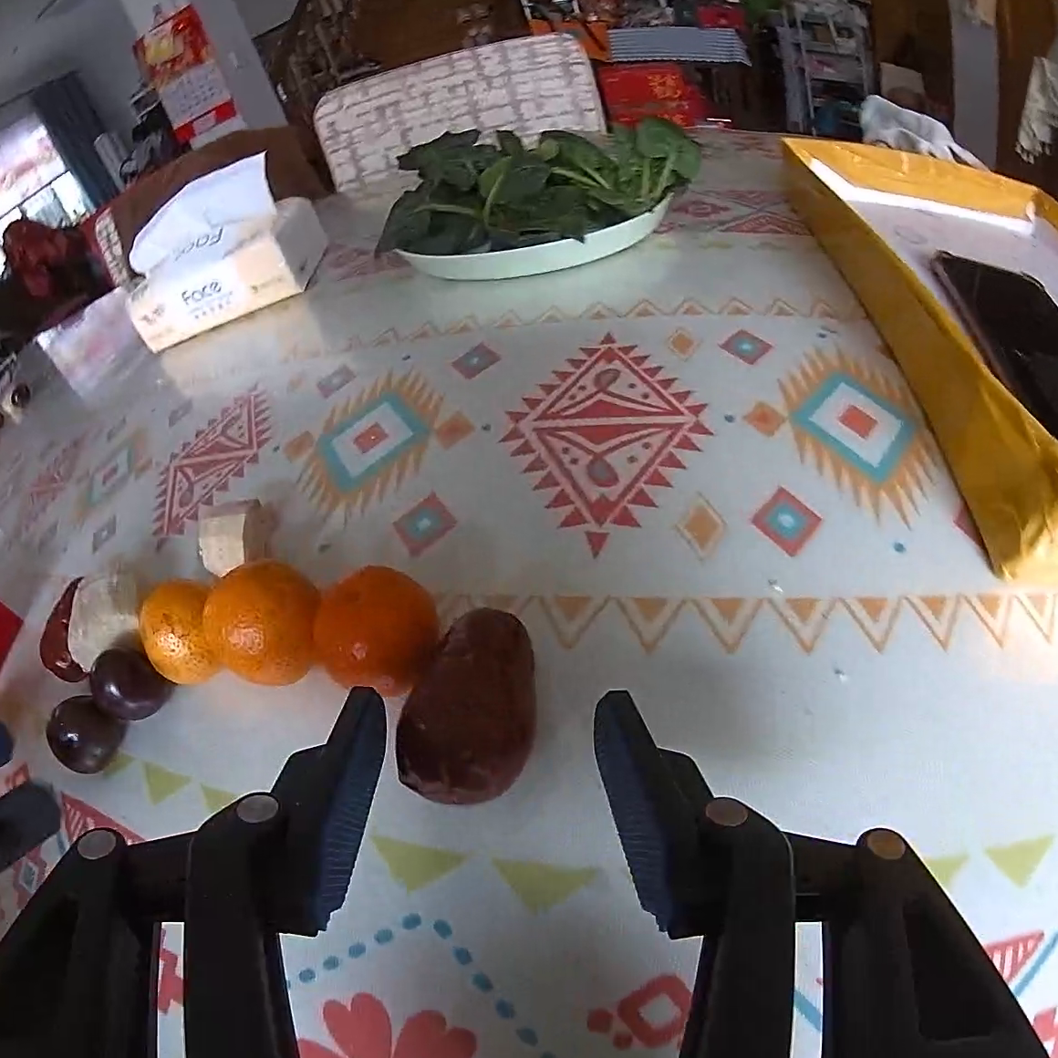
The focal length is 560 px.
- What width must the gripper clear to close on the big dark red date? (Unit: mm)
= 28
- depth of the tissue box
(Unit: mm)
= 314
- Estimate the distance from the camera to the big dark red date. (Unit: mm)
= 111
